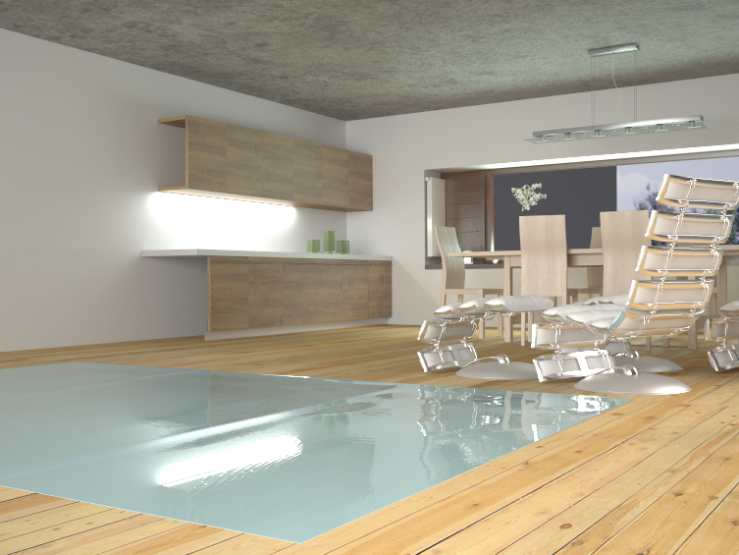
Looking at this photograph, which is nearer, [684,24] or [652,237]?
[652,237]

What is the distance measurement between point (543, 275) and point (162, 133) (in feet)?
12.2

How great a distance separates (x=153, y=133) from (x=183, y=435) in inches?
215

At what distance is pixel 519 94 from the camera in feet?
29.9

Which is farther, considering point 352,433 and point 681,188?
point 681,188

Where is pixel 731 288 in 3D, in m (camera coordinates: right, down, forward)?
(3.43, 0.10, 8.22)

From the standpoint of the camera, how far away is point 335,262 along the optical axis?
30.3 feet

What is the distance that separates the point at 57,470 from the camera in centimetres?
244

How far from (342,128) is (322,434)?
790 centimetres

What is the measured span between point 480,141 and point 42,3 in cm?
501

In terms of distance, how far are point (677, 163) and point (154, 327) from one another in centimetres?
545

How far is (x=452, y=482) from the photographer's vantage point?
2.25 m

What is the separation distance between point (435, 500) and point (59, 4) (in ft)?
17.1

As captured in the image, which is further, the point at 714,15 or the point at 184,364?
the point at 714,15

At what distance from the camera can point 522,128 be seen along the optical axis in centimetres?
935

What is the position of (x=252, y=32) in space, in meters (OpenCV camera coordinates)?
(-0.91, -1.90, 6.78)

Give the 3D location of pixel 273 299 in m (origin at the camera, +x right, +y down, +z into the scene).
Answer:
(-0.92, 0.21, 8.35)

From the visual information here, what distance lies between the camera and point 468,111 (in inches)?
382

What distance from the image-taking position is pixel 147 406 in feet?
12.1

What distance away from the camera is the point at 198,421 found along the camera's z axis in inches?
128

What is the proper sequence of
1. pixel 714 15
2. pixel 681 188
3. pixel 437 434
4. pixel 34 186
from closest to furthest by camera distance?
pixel 437 434
pixel 681 188
pixel 714 15
pixel 34 186

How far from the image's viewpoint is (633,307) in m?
3.85

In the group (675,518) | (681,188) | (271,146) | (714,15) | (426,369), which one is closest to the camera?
(675,518)
